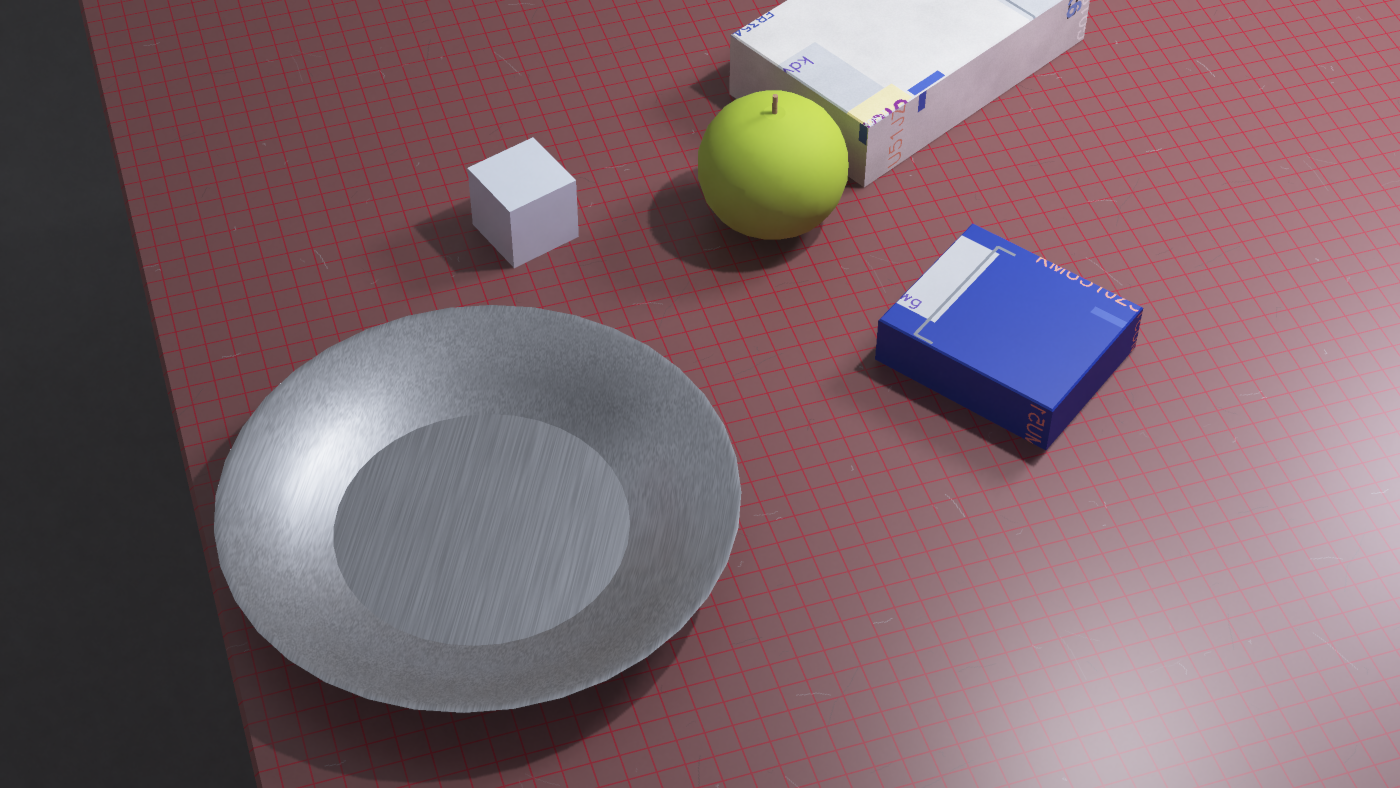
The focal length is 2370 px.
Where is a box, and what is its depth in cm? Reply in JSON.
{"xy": [1008, 335], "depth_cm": 104.7}
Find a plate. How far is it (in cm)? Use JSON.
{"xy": [477, 508], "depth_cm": 101.0}
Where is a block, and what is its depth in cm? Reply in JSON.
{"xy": [523, 202], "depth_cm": 108.9}
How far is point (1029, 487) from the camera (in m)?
1.024
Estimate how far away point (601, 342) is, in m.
1.050
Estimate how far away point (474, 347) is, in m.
1.055
